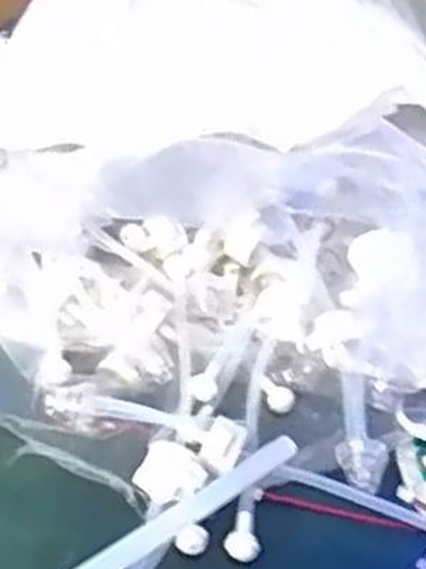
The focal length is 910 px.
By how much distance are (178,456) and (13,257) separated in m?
0.139

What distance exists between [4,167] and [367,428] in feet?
0.791

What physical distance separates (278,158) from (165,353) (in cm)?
11.7

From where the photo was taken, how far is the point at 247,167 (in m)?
0.476

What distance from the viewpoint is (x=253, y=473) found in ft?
1.435

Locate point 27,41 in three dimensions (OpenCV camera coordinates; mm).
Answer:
(-121, -159, 580)

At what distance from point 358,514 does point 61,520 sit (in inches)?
5.78

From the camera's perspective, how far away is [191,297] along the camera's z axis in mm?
504

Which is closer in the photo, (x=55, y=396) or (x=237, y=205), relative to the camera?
(x=55, y=396)

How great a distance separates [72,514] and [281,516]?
104mm

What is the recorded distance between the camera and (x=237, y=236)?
55.6 centimetres

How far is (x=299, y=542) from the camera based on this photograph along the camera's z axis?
0.452 m

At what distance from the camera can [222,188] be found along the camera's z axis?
19.13 inches

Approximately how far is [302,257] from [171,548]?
177 mm

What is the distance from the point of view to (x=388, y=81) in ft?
1.612

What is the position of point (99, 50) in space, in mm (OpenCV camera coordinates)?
(-69, -142, 545)

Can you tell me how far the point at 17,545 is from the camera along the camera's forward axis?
1.438 feet

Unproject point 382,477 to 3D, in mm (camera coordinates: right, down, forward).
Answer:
(83, 96, 465)

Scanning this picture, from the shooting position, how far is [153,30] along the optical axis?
0.542m
